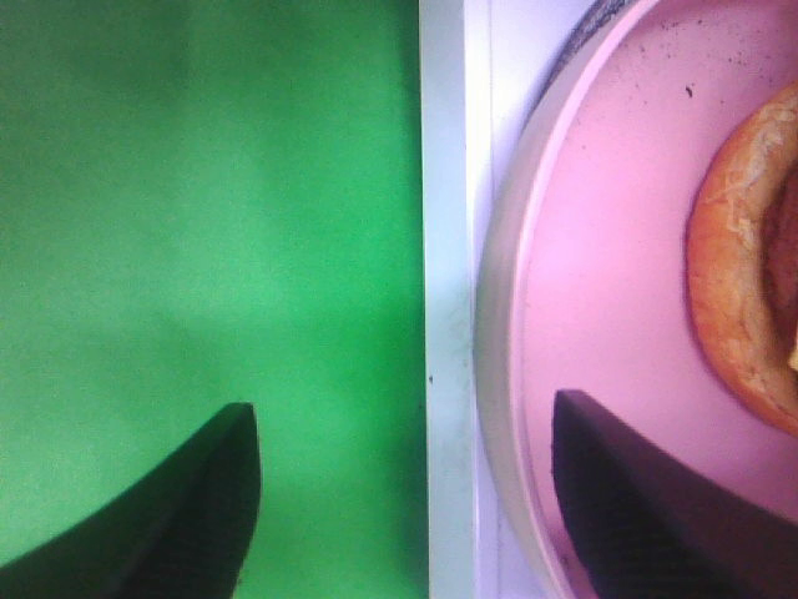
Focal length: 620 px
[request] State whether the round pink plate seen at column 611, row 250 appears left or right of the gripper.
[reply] Right.
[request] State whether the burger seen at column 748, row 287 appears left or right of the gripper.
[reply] Right.
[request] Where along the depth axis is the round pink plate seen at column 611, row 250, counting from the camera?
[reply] 191 mm.
